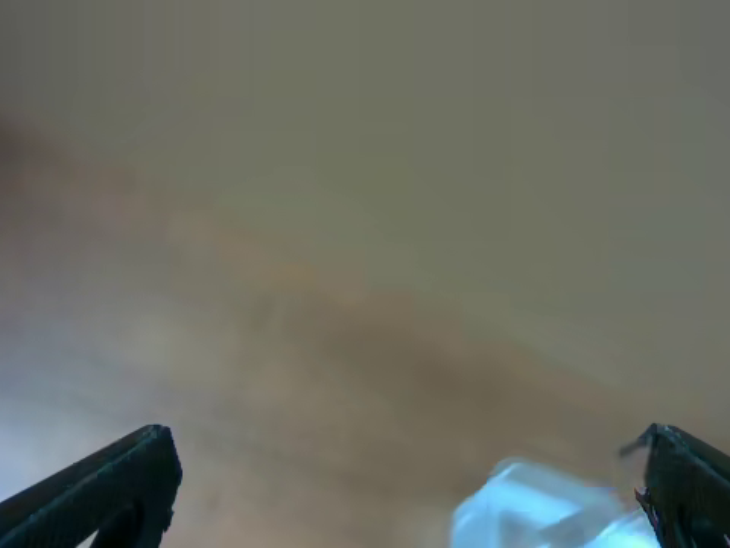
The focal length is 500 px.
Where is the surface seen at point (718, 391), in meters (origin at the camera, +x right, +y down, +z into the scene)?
(0.466, 0.156, 0.602)

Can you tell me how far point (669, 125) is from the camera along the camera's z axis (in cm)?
38.6

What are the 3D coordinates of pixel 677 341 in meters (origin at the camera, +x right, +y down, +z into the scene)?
(0.377, 0.082, 0.558)

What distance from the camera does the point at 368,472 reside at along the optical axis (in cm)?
47.4

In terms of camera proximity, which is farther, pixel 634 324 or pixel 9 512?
pixel 634 324

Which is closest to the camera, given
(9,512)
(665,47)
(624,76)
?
(9,512)

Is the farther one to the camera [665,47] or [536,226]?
[536,226]

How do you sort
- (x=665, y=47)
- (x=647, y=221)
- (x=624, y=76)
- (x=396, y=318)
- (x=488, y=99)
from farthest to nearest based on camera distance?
(x=396, y=318) → (x=647, y=221) → (x=488, y=99) → (x=624, y=76) → (x=665, y=47)

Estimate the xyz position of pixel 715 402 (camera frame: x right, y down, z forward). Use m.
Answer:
(0.473, 0.174, 0.617)

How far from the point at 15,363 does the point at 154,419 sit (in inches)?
4.72

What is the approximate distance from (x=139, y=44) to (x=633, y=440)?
71.8 cm

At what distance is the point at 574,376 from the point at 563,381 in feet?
0.079

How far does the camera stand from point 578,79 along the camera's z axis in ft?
1.256

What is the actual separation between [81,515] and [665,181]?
483mm

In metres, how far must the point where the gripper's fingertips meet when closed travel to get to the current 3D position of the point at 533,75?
0.379

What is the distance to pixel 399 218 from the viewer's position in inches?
21.36

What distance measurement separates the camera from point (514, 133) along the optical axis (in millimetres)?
433

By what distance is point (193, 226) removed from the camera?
59.0 cm

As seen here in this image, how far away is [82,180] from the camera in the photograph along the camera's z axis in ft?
1.892

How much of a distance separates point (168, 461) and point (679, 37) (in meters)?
0.415

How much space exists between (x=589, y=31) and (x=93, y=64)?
18.20 inches

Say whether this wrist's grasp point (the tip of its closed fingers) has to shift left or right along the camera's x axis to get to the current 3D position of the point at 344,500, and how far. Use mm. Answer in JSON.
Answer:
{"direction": "left", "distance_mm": 27}

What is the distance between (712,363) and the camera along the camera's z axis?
56.9 cm

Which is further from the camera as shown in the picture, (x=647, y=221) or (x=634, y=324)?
(x=634, y=324)

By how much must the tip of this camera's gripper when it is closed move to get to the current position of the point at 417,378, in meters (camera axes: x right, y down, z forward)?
(0.052, 0.085, 0.465)

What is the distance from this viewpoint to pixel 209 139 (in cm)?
53.8

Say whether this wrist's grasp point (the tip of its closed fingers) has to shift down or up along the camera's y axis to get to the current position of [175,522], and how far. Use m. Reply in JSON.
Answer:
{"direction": "down", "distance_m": 0.162}
